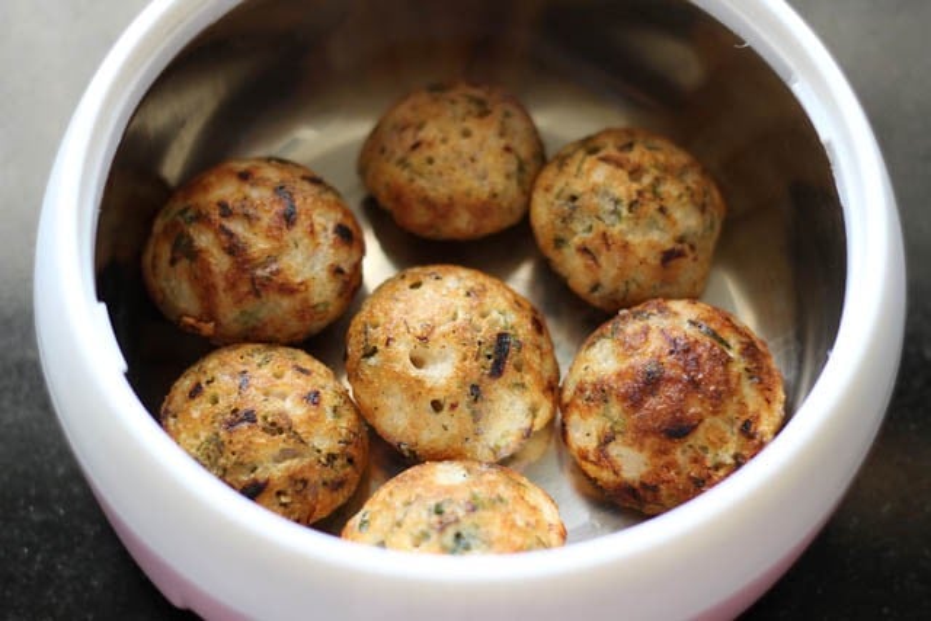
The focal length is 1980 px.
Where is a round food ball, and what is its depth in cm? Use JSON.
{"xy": [669, 402], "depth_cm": 38.5}
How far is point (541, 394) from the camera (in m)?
0.399
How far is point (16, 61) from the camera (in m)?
0.479
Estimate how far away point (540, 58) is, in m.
0.457
